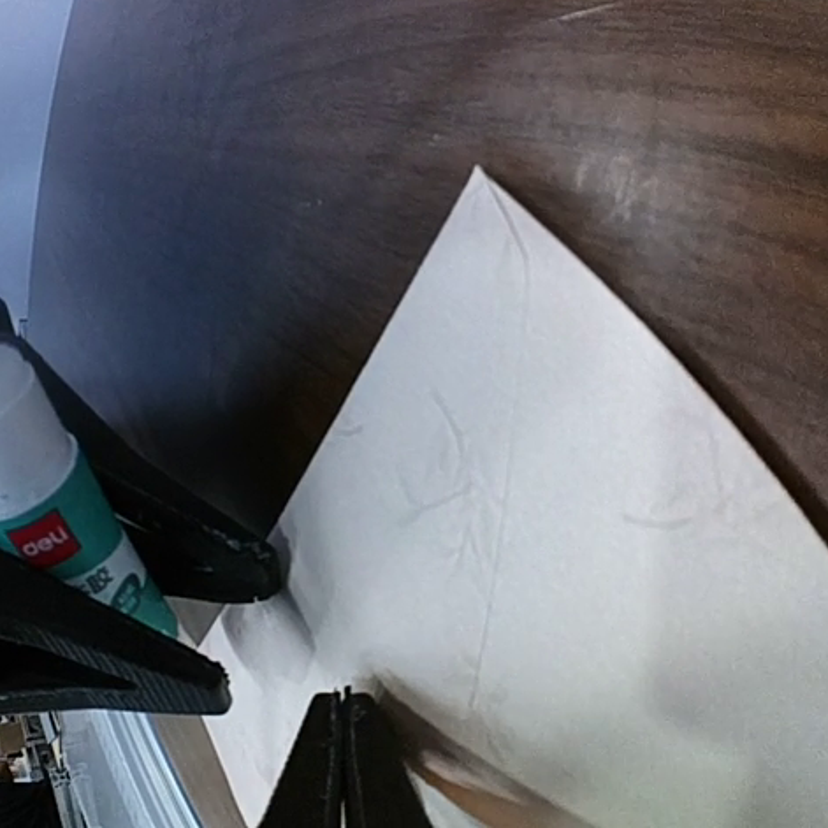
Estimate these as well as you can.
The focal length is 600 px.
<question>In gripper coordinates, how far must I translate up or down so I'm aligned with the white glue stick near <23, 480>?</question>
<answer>1.7 in up.</answer>
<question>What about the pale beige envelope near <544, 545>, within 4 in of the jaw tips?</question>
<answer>Yes.</answer>
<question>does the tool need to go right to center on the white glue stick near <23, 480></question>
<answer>No.</answer>
